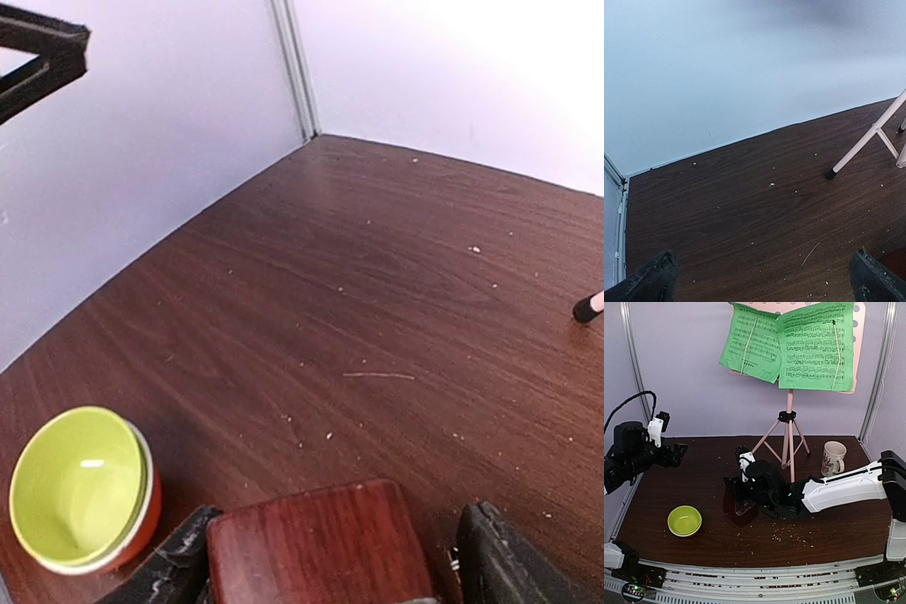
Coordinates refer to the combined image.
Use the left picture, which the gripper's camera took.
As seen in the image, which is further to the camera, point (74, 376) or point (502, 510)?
point (74, 376)

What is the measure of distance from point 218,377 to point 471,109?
0.451 meters

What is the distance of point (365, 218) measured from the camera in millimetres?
478

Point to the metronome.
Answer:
(319, 535)

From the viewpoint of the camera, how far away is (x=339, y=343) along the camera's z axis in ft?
1.160

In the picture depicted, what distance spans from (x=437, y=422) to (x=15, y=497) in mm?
304

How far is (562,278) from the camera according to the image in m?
0.342

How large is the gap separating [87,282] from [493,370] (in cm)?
52.7

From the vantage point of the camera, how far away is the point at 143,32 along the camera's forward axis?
46.9 cm

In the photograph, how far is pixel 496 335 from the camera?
0.320 meters

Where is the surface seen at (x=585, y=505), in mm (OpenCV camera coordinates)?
(176, 130, 206)

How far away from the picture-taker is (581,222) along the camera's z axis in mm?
391

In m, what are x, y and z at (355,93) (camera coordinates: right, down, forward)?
(0.079, -0.326, 0.612)

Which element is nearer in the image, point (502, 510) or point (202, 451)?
point (502, 510)

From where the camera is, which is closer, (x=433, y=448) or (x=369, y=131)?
(x=433, y=448)

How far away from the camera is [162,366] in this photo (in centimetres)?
38.2

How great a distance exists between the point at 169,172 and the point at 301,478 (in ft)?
1.585

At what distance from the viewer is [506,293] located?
348 mm
